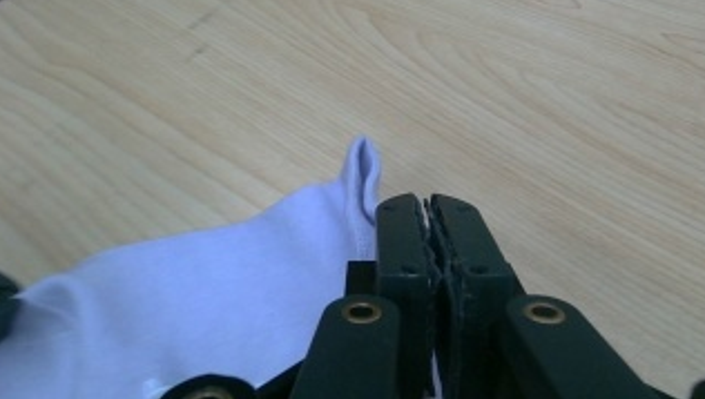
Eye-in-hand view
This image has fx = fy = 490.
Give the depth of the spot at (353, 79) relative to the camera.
21.8 centimetres

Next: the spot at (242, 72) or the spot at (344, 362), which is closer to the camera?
the spot at (344, 362)

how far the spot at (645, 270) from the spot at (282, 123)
14.9 centimetres

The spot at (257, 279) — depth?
16.8 centimetres

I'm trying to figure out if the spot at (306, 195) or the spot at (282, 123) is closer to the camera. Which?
the spot at (306, 195)

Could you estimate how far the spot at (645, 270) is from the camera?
14.5 centimetres

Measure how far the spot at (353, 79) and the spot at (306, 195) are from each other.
6.6 centimetres

